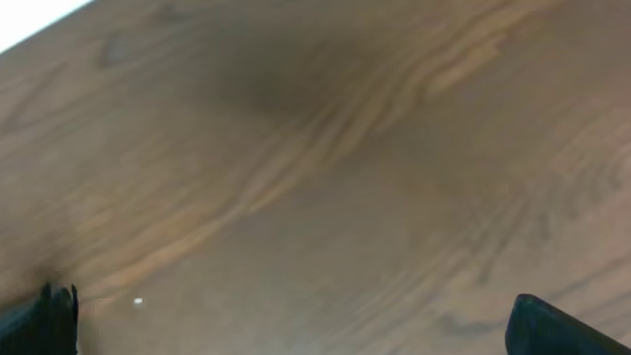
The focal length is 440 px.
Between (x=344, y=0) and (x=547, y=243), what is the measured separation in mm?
340

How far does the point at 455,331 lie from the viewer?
1.341 ft

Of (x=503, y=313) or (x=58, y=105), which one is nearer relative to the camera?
(x=503, y=313)

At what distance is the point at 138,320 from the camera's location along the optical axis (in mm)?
420

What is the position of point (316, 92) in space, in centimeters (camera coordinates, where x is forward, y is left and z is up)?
(48.3, 0.0, 9.3)

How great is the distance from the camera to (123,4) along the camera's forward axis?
0.531 metres

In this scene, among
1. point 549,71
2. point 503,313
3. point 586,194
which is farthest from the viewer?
point 549,71

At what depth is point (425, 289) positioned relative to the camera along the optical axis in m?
0.420

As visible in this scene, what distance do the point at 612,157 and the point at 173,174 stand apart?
0.446m

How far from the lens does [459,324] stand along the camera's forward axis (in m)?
0.410

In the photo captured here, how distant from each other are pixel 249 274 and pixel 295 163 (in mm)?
122

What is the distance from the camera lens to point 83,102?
492 mm

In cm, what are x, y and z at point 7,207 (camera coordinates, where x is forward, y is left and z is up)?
(45.9, 33.7, -3.4)

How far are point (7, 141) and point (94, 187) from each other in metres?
0.128

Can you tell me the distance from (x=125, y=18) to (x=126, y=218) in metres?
0.255

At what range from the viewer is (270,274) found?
1.407 feet

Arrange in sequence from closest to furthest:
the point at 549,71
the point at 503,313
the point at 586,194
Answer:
the point at 503,313 → the point at 586,194 → the point at 549,71

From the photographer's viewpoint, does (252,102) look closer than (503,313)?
No

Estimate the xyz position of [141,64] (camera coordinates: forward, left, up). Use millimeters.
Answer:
(503, 206, 133)

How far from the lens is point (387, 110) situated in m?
0.473

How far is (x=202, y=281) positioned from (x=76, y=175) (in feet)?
0.615

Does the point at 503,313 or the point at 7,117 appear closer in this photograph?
the point at 503,313

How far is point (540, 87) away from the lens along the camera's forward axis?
1.555ft
